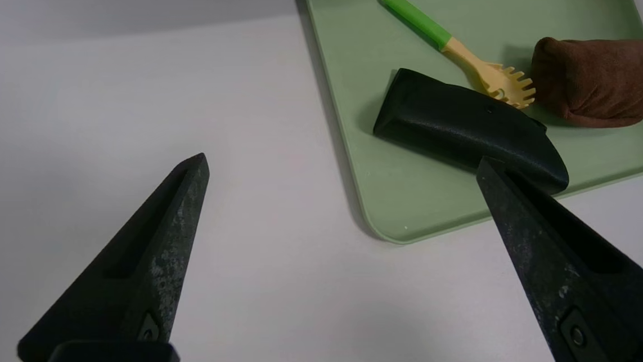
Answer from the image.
If I'm looking through this camera, how far away is the spot at column 356, row 233, in cm? Leave out the unit. Answer: 30.9
From the camera's point of view, is the spot at column 301, row 295 or the spot at column 446, row 162 farther away? Answer: spot at column 446, row 162
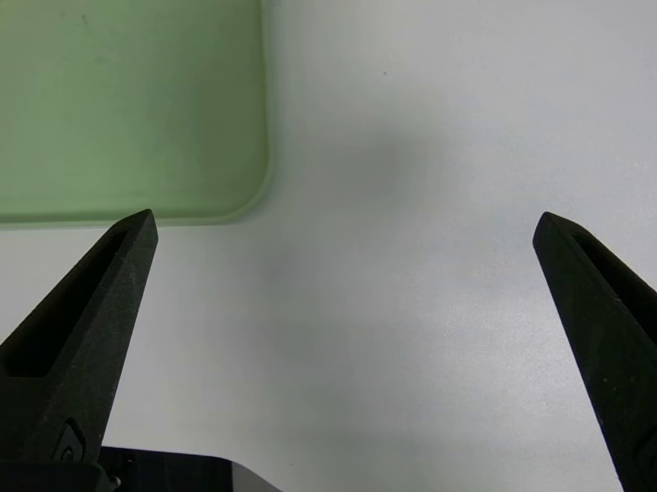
If I'm looking through this camera, how far away is the spot at column 84, row 444, in cm? Leave out the unit. Answer: 8.4
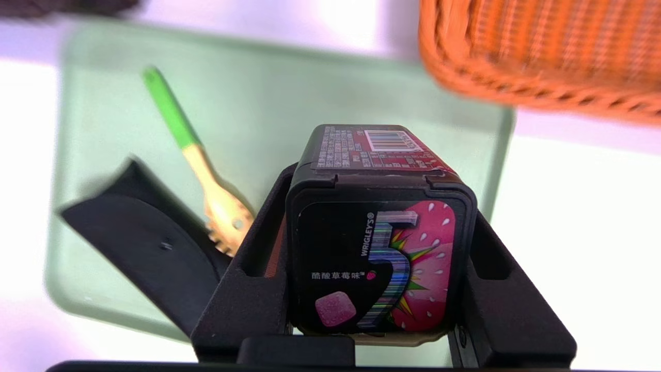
If I'm looking through this camera, how far away is the spot at column 254, row 211, in cm? Leave out the unit. Answer: 29.0
